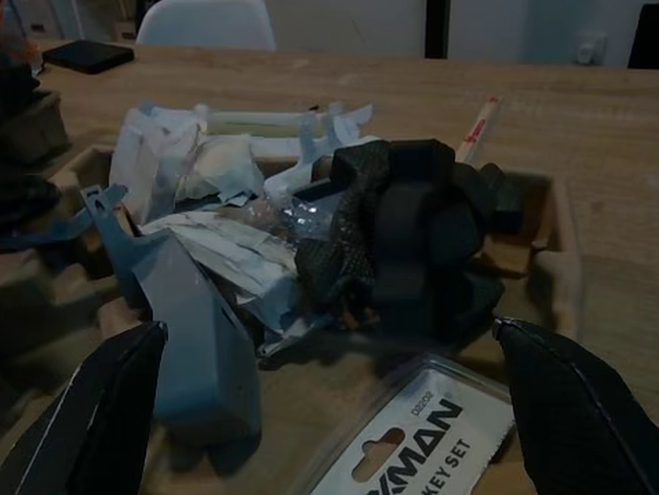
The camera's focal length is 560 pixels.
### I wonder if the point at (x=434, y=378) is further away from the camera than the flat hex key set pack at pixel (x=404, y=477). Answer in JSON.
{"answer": true}

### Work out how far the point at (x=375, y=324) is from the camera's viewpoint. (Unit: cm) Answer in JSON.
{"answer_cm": 26.0}

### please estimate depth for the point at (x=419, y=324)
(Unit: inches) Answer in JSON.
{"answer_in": 9.0}

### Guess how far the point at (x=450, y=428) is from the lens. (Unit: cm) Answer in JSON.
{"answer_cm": 20.8}

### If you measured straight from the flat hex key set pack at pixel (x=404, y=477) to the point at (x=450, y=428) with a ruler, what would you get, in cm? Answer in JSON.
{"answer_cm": 2.8}

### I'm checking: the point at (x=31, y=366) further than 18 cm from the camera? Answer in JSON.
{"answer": true}

